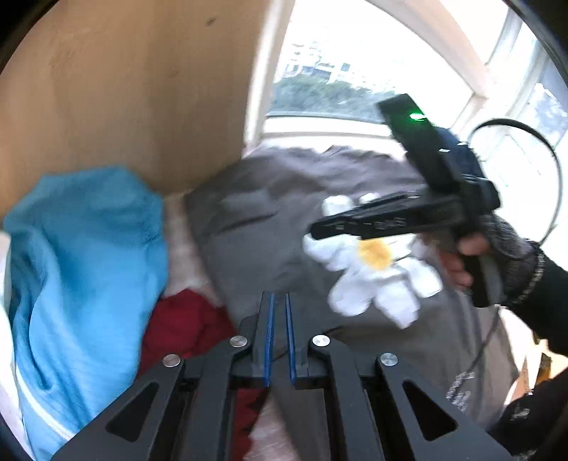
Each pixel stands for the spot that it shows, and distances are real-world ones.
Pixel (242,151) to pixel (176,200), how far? 10.0 centimeters
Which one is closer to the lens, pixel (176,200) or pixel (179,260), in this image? Pixel (179,260)
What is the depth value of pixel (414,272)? 25.2 centimeters
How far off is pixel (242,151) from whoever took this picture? 25.0 centimeters
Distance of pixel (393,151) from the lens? 42.4 centimeters
